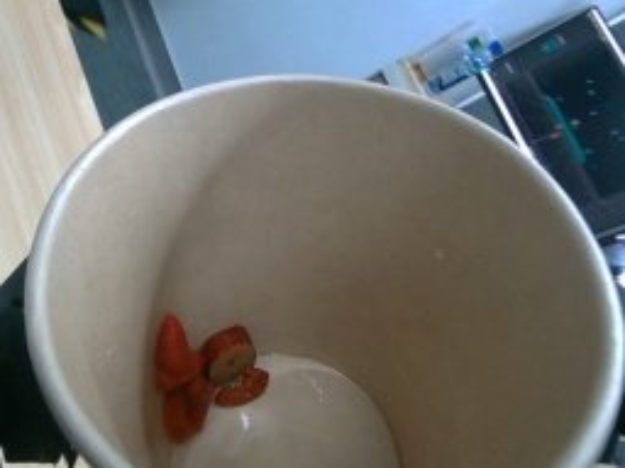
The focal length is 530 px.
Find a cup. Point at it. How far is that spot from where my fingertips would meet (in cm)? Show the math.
Where the fingertips would meet: at (284, 240), depth ~ 11.2 cm
Cup: at (411, 235), depth ~ 10.7 cm
Forward = object depth - fingertip depth = 10.7 - 11.2 = -0.5 cm
Right of the fingertips ~ 2.5 cm
Down from the fingertips ~ -0.1 cm
Straight-line distance = sqrt(forward**2 + right**2 + down**2) = sqrt((-0.5)**2 + 2.5**2 + (-0.1)**2) = 2.6 cm
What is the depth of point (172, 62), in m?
1.758
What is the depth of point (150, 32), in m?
1.794
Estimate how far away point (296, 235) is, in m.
0.124
